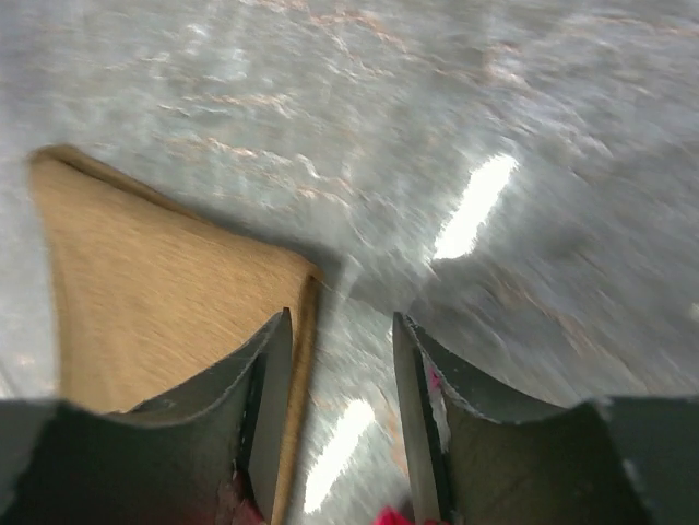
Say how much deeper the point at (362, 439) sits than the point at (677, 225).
7 cm, approximately.
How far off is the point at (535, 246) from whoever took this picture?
It's roughly 13 cm from the lens.
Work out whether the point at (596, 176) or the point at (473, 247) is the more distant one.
I'd go with the point at (473, 247).
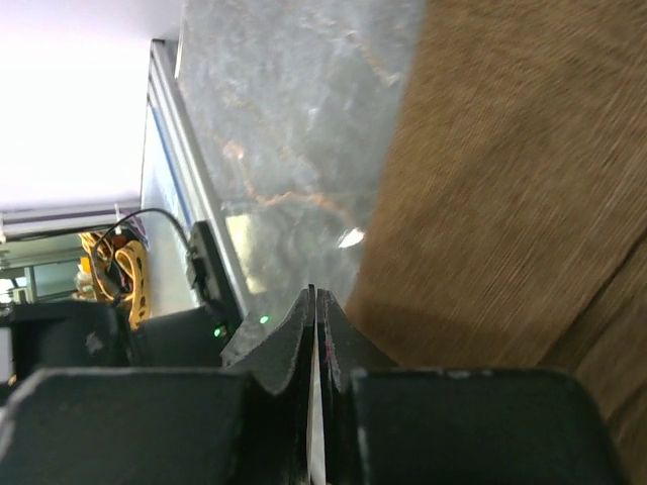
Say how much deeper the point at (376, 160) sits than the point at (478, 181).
5 cm, approximately.
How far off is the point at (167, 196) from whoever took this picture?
It's roughly 44 cm from the lens.
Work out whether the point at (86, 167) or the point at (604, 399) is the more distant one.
I'd go with the point at (86, 167).
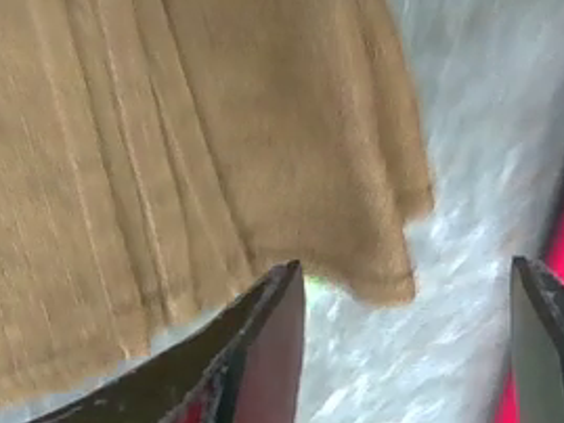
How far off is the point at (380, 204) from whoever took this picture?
It's roughly 26 cm from the lens.
